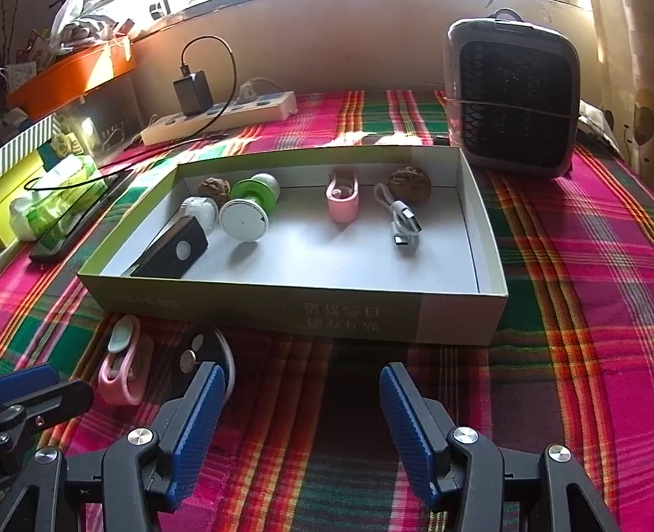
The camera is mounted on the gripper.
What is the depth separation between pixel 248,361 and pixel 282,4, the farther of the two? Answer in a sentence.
In this image, pixel 282,4 is behind pixel 248,361 by roughly 29.0 centimetres.
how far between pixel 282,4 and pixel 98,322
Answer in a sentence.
The distance from pixel 282,4 to pixel 98,322 is 55.9 centimetres.
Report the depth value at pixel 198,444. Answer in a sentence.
The camera sees pixel 198,444 at a depth of 8.0 centimetres.
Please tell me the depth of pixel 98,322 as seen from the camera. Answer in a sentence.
Pixel 98,322 sits 19.3 centimetres from the camera.
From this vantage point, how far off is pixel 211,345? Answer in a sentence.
The depth at pixel 211,345 is 14.0 centimetres.
